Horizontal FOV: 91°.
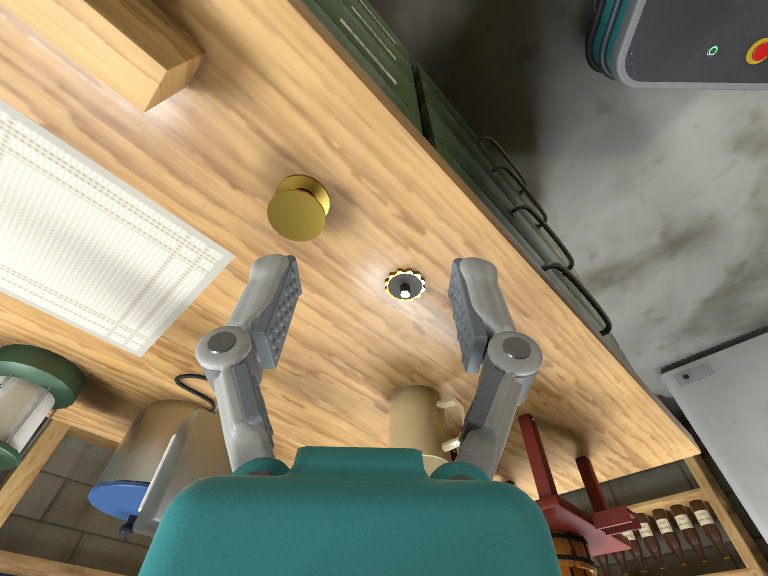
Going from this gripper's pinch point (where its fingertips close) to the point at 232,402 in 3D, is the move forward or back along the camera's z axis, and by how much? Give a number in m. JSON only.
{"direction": "back", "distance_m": 0.039}

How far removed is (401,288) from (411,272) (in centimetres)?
2.2

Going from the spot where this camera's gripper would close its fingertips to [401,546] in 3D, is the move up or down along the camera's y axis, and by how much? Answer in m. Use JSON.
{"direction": "down", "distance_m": 0.034}

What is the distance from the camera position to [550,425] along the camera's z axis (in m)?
0.645

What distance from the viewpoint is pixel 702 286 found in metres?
1.571

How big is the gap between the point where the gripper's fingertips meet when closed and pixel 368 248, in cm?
29.8

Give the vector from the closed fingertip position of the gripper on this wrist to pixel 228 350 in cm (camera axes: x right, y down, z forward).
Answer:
(-3.4, 1.5, -3.0)

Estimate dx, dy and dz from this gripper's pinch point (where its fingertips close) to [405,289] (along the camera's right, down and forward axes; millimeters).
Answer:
(27, 1, 309)

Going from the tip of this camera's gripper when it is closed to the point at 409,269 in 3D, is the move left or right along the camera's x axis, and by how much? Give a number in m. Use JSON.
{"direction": "right", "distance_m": 0.032}

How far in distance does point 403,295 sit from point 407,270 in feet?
0.095

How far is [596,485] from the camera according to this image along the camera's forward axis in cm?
66.9

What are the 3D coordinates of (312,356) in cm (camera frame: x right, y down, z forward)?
(-10.1, 9.7, 53.8)

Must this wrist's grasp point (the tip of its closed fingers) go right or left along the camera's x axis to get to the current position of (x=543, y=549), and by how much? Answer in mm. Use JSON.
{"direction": "right", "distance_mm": 24}

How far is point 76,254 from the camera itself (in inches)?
16.85

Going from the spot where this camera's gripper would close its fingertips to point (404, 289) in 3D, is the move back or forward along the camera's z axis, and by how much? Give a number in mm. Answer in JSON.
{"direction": "forward", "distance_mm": 309}

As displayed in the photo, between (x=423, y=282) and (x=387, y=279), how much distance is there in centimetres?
4.2

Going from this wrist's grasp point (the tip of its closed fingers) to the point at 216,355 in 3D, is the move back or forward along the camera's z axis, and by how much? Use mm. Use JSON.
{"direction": "back", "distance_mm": 31}

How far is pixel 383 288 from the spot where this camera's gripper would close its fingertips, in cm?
33.2

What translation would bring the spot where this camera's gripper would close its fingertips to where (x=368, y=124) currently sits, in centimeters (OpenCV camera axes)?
(-1.0, -14.2, 21.0)

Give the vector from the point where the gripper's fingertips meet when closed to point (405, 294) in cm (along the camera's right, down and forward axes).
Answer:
(2.8, 0.7, 31.1)
